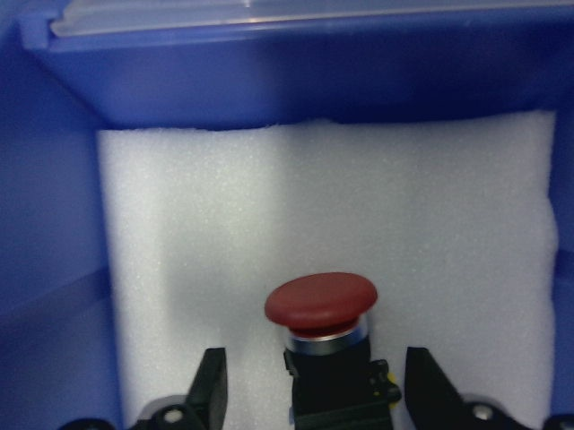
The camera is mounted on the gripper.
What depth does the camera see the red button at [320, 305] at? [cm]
13.1 cm from the camera.
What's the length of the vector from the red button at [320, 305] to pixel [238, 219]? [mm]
Best guess: 51 mm.
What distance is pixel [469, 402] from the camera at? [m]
The depth is 0.112 m.
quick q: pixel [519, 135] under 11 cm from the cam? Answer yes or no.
No.
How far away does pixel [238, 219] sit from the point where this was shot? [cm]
Roughly 16.2 cm.
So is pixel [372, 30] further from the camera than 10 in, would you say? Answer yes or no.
No.
